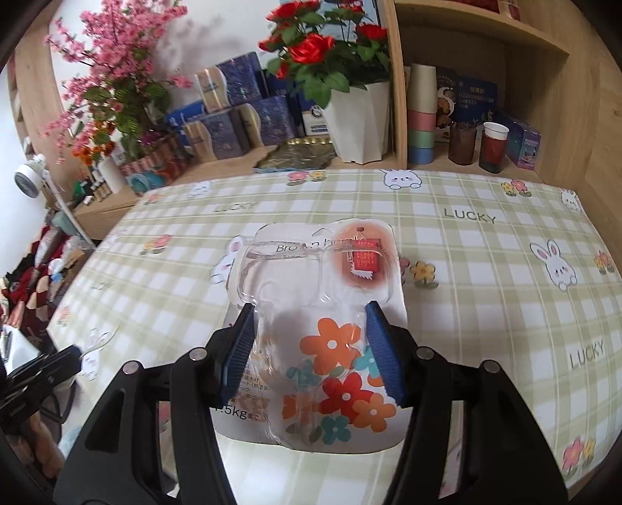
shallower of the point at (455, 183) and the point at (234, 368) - the point at (234, 368)
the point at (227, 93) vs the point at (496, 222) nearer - the point at (496, 222)
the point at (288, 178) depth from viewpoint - 472 mm
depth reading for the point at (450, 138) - 456 mm
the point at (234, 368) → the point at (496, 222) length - 389 mm
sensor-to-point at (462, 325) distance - 201 mm
